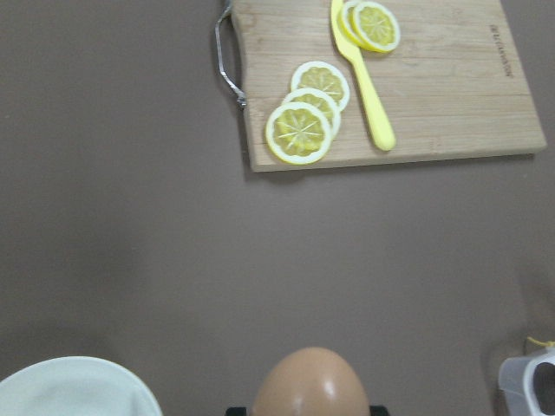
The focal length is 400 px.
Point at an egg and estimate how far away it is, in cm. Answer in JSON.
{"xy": [313, 383], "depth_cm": 15.2}
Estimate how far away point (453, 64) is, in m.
0.43
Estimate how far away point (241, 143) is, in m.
0.36
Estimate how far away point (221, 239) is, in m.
0.34
